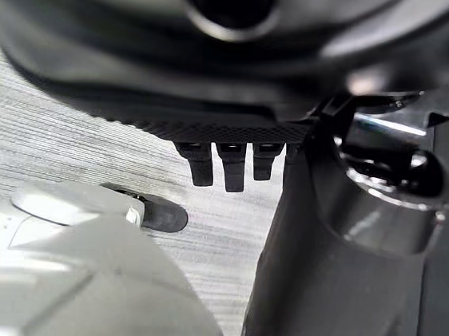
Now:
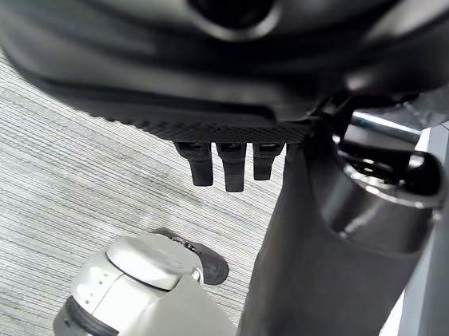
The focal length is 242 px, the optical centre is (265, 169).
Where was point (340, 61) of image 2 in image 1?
on the gripper
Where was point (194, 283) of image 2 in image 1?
[123, 221]
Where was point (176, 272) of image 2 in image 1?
[99, 211]
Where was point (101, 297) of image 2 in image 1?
[8, 242]
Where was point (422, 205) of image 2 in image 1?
on the gripper
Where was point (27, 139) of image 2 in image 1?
out of view
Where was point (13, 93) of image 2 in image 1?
out of view
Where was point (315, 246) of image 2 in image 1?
on the gripper
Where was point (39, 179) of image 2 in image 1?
out of view
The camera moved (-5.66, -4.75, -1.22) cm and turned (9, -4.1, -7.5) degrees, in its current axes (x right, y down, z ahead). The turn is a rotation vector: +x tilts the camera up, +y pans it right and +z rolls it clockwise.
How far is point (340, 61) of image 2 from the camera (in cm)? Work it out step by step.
Same point in image 1: it moves with the camera, so can't triangulate
Estimated depth ~ 5.0 cm
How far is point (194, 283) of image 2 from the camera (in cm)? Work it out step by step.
Same point in image 1: (123, 221)
Lens distortion: small
With the camera's turn undone = (123, 221) rotated by (-9, 4.1, 7.5) degrees = (132, 241)
Shift in x = 132 - 194 = -62 px
Pixels from centre = 132 - 265 = -133 px
Depth = (focal length * move right - pixels from centre * move ahead) / shift = (242 * (-5.66) - (-133) * (-1.22)) / (-62) = (-1369.72 - 162.26) / (-62) = -1531.98 / (-62) = 24.7 cm
